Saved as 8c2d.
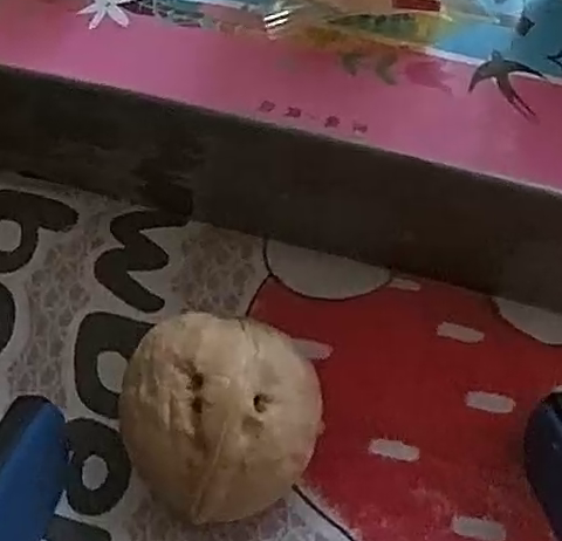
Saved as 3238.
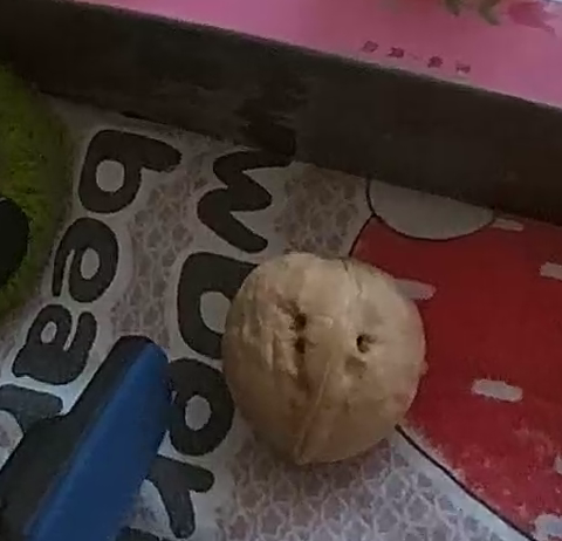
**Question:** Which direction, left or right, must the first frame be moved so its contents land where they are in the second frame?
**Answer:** right

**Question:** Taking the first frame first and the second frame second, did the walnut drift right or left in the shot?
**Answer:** right

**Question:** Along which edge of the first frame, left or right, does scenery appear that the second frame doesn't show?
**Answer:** right

